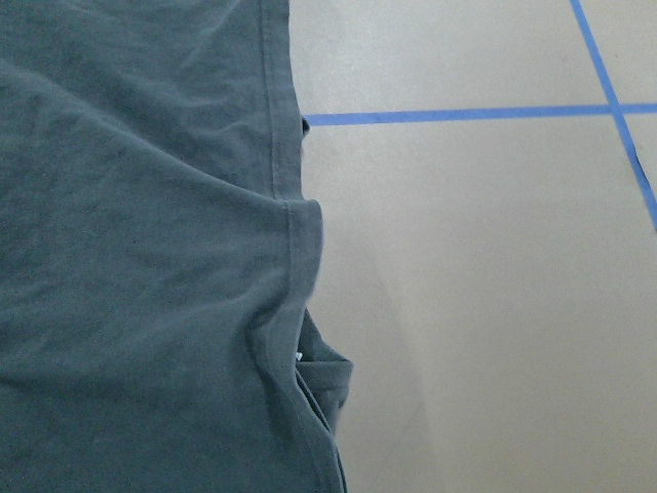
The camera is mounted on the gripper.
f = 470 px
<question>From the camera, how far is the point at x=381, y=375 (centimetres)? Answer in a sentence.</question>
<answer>The camera is 30.0 centimeters from the point at x=381, y=375.</answer>
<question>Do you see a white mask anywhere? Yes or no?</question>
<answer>No.</answer>
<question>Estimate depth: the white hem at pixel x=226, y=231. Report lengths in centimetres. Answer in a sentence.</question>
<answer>I don't see the white hem anywhere in the frame.</answer>
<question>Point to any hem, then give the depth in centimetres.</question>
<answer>x=292, y=247, 29.0 centimeters</answer>
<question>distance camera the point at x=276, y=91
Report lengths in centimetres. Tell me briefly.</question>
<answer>About 34.1 centimeters from the camera.</answer>
